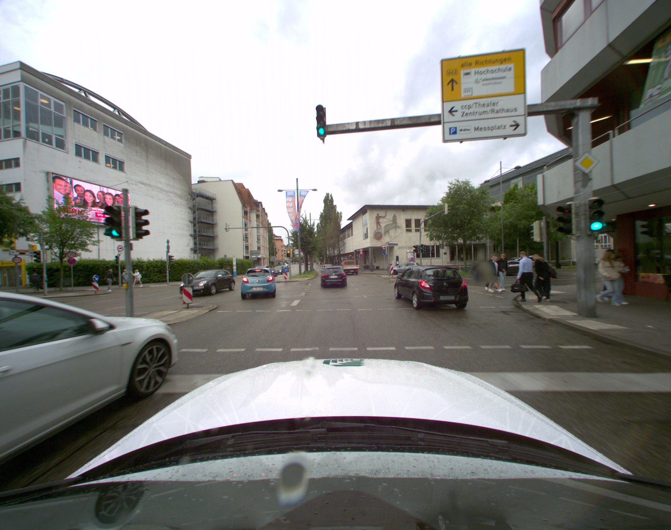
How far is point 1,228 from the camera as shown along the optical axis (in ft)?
55.9

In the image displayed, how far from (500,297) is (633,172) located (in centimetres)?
581

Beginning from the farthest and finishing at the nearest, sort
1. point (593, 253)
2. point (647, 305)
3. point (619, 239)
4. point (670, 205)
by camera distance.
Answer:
point (619, 239) > point (670, 205) > point (647, 305) > point (593, 253)

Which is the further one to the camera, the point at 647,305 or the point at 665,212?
the point at 665,212

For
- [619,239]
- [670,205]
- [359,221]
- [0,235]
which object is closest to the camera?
[670,205]

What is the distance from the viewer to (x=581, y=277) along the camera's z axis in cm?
660

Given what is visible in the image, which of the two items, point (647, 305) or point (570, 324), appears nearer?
point (570, 324)

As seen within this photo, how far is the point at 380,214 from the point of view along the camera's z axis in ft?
128

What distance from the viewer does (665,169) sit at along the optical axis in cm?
546

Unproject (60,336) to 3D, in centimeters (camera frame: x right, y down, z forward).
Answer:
(-252, 65, 226)

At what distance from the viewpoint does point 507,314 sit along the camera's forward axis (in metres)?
7.44

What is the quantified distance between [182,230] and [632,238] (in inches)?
2377

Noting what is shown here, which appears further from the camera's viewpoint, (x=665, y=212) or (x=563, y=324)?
(x=665, y=212)

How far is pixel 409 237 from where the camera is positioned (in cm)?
3979

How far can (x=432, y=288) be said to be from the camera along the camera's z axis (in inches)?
306

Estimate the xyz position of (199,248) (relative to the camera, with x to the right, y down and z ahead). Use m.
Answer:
(-30.26, -3.23, 54.02)

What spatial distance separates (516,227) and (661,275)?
20.4m

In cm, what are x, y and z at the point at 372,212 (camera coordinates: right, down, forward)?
(493, -772, 3870)

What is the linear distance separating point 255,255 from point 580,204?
172 ft

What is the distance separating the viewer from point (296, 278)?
1078 inches

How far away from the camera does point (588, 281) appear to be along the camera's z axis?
6.52m

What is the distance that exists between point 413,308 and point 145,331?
7.32m

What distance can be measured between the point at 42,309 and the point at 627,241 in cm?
1494
